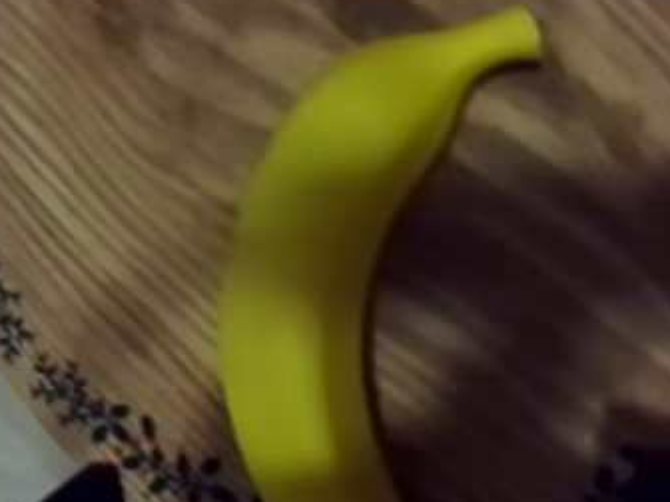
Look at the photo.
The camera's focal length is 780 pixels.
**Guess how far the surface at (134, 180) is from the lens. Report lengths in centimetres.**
24.2

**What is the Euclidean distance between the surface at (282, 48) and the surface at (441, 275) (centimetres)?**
7.8

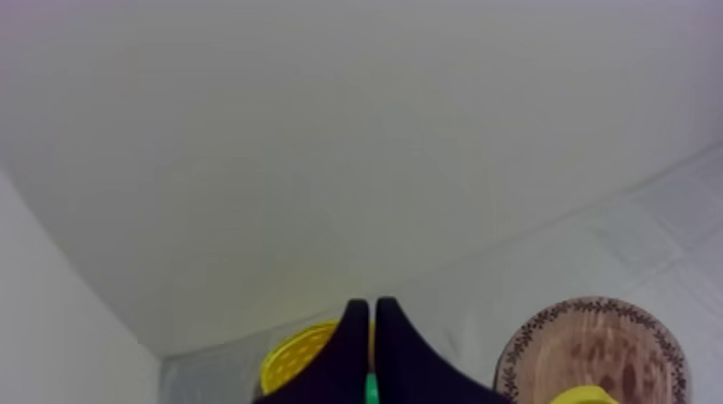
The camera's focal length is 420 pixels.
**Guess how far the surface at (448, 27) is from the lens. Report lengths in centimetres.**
51.8

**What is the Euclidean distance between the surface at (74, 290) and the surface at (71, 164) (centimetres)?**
20.4

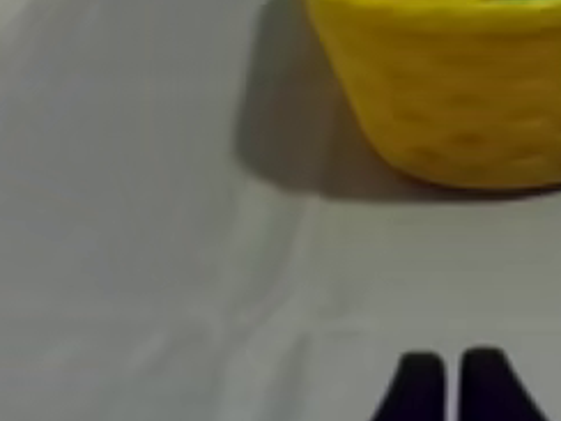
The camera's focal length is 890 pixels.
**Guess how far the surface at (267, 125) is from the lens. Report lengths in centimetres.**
47.8

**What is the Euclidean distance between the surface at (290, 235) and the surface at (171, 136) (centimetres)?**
11.3

